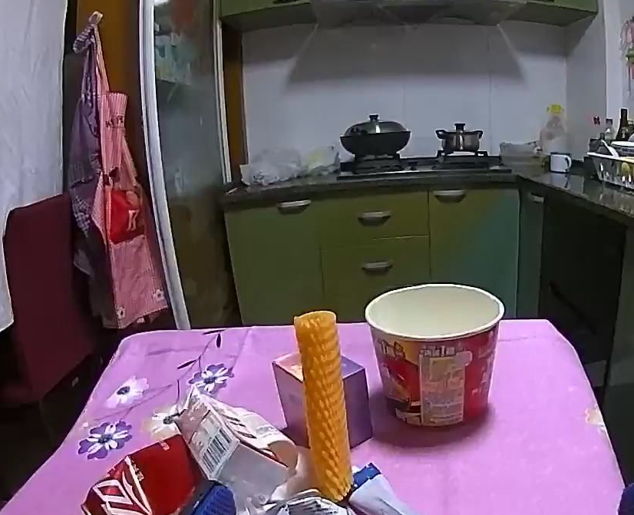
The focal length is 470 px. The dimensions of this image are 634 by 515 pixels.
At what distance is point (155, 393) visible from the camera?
57.4 cm

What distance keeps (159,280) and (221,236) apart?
22.76 inches

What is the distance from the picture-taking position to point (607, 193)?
1307mm

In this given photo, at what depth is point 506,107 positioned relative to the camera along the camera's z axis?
229.4 cm

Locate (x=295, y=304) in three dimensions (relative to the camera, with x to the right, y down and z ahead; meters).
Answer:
(-0.098, 0.206, 2.119)

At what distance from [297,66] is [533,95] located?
1.24 meters

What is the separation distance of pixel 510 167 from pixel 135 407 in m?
1.99

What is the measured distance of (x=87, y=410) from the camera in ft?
1.86

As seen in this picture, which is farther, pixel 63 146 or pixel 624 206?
pixel 63 146

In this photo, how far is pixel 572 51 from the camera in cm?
210.8

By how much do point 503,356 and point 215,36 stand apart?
2.04 m

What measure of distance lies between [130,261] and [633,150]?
5.891 feet

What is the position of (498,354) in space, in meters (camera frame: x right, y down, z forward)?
(0.214, 0.112, 0.522)

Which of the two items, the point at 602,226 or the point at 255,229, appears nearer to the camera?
the point at 602,226

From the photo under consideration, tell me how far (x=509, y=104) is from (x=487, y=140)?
23.7cm

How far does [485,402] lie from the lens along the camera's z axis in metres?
0.43

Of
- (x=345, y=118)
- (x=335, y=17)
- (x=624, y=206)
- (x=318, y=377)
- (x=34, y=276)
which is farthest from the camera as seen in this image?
(x=345, y=118)

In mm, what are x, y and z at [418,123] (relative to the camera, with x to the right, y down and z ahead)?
(492, -709, 2361)

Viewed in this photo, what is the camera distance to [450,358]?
388 millimetres

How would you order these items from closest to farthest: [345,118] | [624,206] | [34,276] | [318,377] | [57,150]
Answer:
1. [318,377]
2. [624,206]
3. [34,276]
4. [57,150]
5. [345,118]

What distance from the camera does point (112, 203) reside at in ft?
4.53

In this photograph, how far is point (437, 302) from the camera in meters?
0.49

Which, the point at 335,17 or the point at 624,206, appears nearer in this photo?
the point at 624,206
